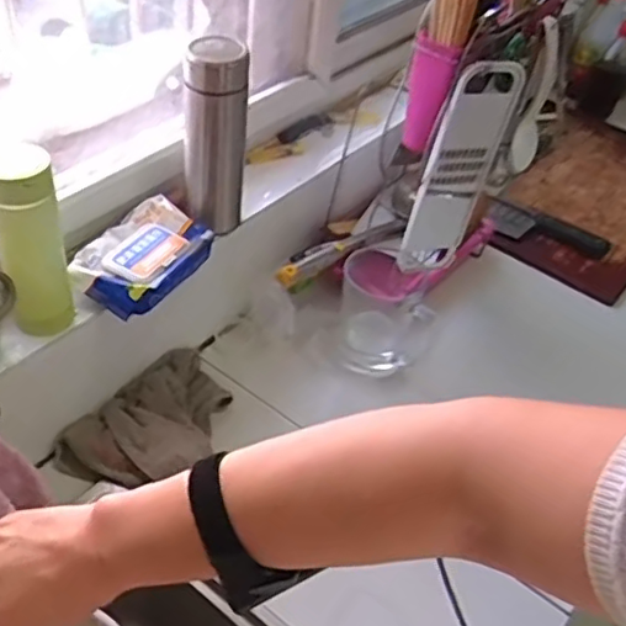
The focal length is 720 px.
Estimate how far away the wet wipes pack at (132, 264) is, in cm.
80.4
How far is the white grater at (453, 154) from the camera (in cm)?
89.4
